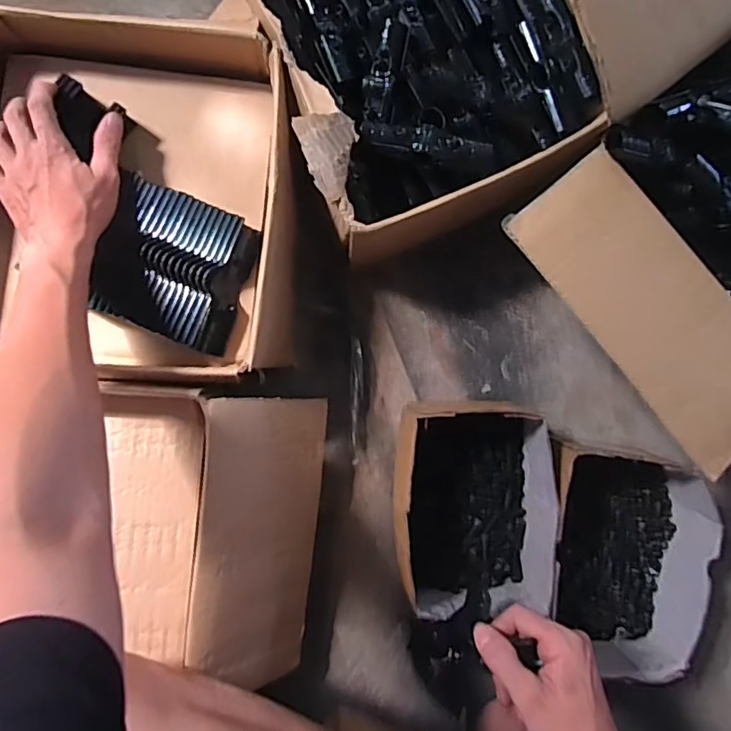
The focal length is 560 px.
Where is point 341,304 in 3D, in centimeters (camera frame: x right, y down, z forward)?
(-2.7, -7.2, 63.1)

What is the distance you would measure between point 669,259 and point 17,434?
53.7 centimetres

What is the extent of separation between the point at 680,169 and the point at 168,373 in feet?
1.673

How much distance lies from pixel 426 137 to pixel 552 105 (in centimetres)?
15.0

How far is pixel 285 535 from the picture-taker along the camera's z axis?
55.6 centimetres

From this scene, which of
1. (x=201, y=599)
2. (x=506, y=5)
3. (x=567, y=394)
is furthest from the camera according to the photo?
(x=567, y=394)

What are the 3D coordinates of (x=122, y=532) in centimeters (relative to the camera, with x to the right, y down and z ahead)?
(-22.1, 14.8, 53.4)

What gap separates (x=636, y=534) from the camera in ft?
2.127

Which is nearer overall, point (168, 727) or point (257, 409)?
point (168, 727)

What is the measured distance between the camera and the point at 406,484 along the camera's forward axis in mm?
552

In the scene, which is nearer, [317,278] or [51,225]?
[51,225]

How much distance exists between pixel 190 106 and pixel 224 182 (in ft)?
0.281

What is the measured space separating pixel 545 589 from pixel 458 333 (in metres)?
0.272

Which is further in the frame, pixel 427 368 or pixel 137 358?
pixel 427 368

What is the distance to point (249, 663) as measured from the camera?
54.4 centimetres

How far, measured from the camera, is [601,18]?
45.5 centimetres

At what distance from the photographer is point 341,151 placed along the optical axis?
0.481m

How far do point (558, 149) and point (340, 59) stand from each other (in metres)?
0.241

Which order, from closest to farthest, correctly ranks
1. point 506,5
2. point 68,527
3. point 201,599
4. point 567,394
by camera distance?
point 68,527 → point 201,599 → point 506,5 → point 567,394

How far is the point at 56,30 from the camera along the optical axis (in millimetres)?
488

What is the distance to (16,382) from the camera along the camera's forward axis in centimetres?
36.0

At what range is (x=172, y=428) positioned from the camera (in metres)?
0.540

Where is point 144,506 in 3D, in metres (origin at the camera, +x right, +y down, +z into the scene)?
(-0.204, 0.126, 0.537)
